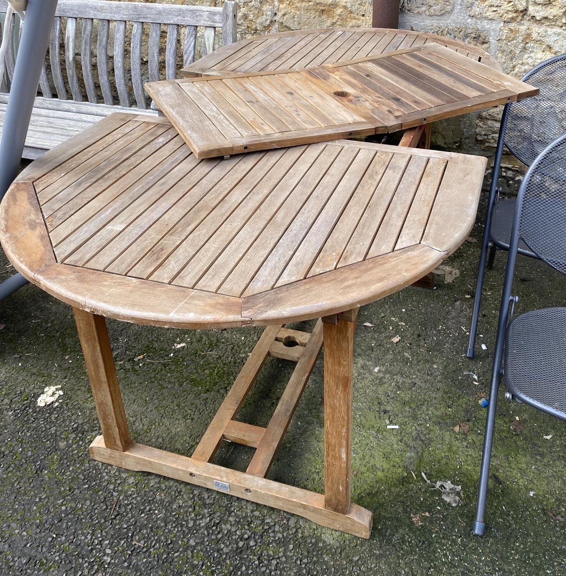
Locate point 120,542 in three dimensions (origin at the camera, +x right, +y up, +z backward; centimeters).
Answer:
(-53, -83, -176)

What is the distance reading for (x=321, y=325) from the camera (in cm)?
251

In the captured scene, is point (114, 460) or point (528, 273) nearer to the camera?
point (114, 460)

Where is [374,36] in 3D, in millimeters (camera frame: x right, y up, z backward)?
(490, 1352, -2922)

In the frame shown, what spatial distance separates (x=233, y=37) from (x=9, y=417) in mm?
2165

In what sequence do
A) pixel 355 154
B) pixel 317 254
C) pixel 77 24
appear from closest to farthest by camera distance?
pixel 317 254
pixel 355 154
pixel 77 24

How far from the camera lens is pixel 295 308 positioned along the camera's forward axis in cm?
117

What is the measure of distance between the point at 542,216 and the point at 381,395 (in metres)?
1.01

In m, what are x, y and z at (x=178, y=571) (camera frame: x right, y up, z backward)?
(-0.32, -0.88, -1.68)

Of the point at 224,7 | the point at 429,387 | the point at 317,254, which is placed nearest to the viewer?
the point at 317,254

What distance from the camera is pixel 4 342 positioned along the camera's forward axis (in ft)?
8.52

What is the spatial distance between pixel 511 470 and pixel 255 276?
4.27 ft

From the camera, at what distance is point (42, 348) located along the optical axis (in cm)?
257

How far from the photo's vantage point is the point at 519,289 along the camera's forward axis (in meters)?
2.82

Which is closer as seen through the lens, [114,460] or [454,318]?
[114,460]

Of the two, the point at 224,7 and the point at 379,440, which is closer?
the point at 379,440

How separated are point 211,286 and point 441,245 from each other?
0.57m

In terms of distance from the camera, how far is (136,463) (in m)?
1.98

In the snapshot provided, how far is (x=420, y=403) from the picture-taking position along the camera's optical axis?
7.34 ft

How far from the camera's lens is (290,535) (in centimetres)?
177

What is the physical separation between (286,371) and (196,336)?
50 cm

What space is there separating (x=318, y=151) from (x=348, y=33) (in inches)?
59.2

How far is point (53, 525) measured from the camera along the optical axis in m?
1.82
